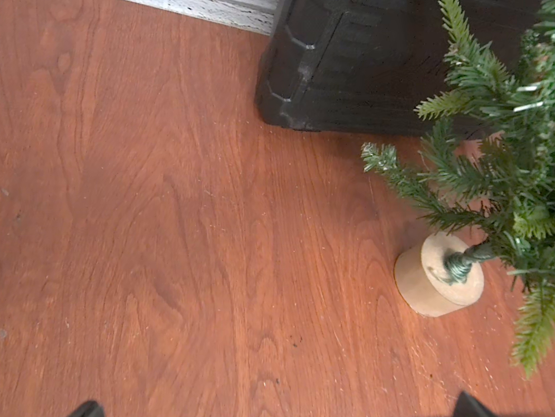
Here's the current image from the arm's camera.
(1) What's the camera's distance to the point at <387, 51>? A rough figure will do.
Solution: Roughly 13 inches.
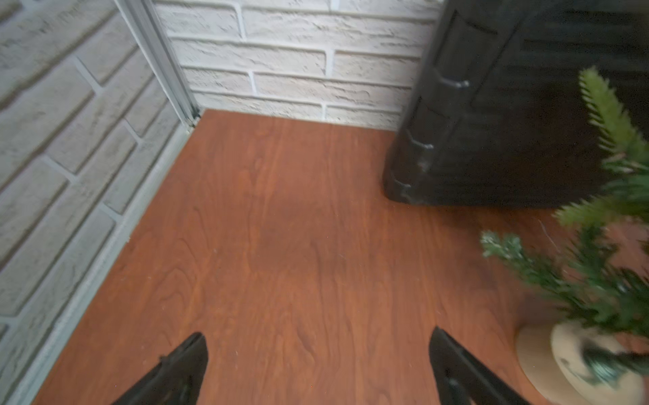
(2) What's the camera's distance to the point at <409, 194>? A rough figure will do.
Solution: Roughly 12 inches.
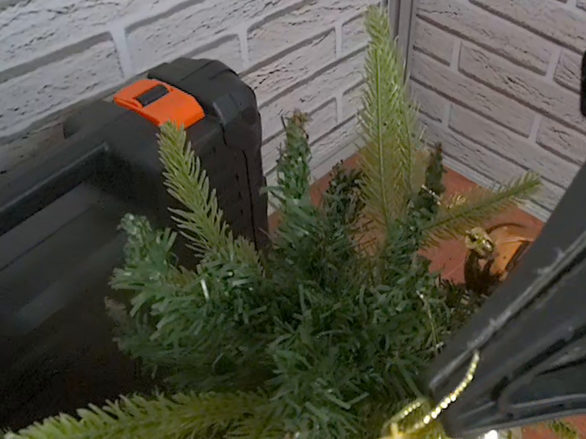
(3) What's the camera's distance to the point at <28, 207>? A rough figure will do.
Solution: Roughly 15 inches.
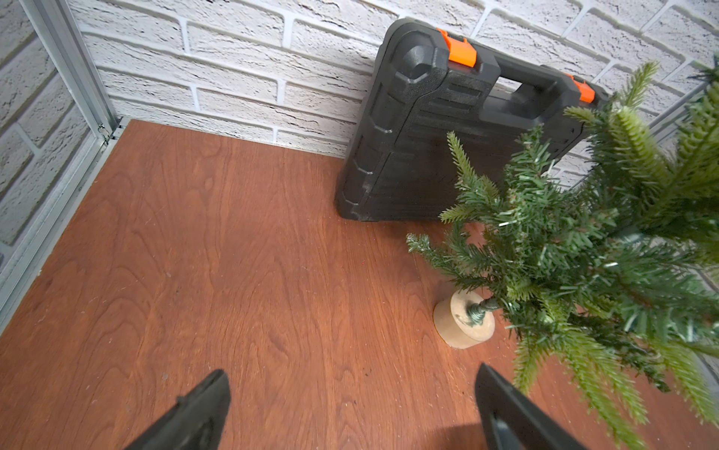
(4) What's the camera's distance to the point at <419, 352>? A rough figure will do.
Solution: Roughly 15 inches.
